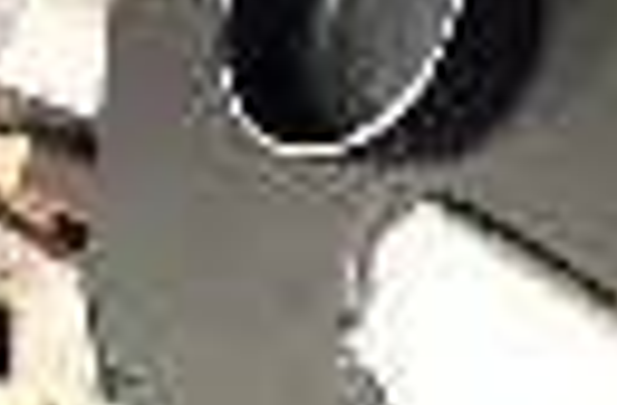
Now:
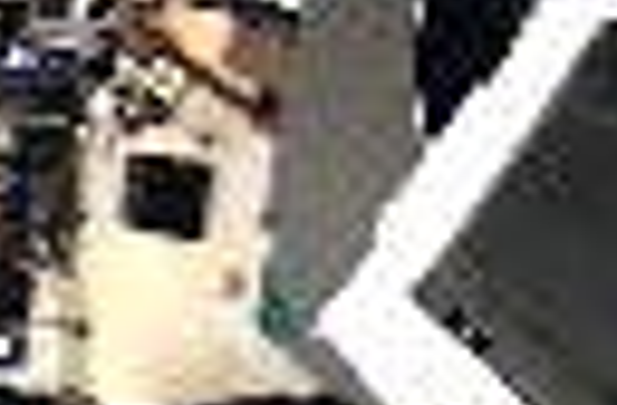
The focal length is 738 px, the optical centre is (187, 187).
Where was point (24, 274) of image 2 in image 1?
out of view
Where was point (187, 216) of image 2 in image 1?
out of view
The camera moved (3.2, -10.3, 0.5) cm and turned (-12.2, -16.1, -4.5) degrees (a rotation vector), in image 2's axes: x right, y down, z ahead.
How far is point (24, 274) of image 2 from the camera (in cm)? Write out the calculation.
Match in image 1: out of view, so can't triangulate
Depth by eye ≈ 570.9 cm
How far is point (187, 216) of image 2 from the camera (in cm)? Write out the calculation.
Match in image 1: out of view, so can't triangulate
Depth by eye ≈ 323.5 cm
